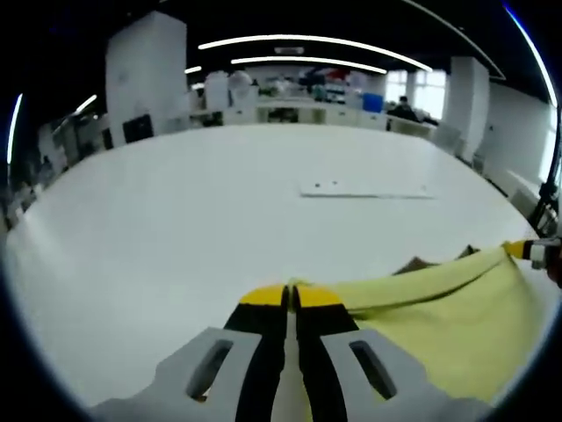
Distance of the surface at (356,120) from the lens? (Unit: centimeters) ~190.3 centimeters
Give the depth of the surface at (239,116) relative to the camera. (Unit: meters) ~1.841 meters
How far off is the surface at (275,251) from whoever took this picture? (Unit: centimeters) ~18.4 centimeters
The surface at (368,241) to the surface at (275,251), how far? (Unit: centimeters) ~10.4 centimeters
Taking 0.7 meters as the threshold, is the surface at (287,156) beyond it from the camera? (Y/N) N
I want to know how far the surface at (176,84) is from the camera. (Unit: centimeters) ~202.7 centimeters
